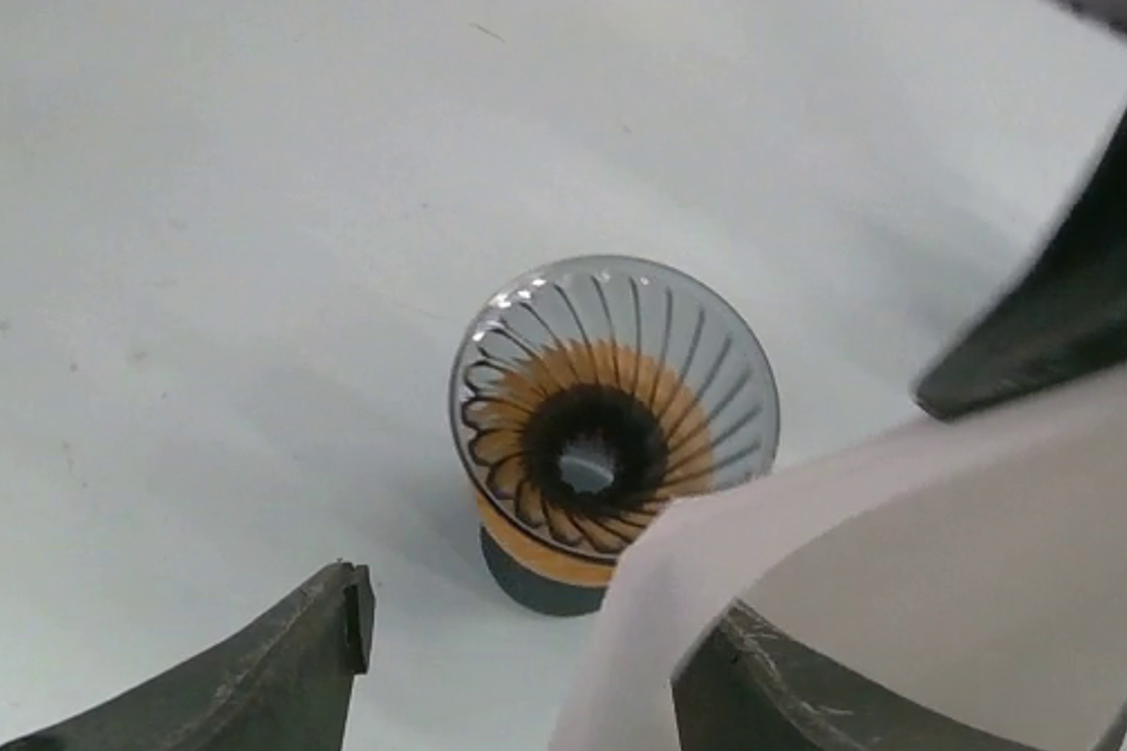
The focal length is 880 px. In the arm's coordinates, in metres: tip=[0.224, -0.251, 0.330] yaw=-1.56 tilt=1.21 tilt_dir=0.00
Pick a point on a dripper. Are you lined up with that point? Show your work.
Dripper: at (615, 418)
Spot straight below the gripper: (496, 712)
Error right in the picture: about 0.046 m
Error up in the picture: about 0.106 m
Picture right, in the arm's axes = (cos(yaw), sin(yaw)) = (cos(-1.56), sin(-1.56)) = (0.011, -1.000)
Picture up, in the arm's axes = (-sin(yaw), cos(yaw)) = (1.000, 0.011)
Move = error right * picture right + error up * picture up = 0.046 * (0.011, -1.000) + 0.106 * (1.000, 0.011) = (0.107, -0.045) m
Target = tip + move = (0.224, -0.251) + (0.107, -0.045) = (0.331, -0.296) m
Distance to move = sqrt(0.107^2 + (-0.045)^2) = 0.116 m
Lined up (within 0.02 m)? 0.116 >= 0.02, so no
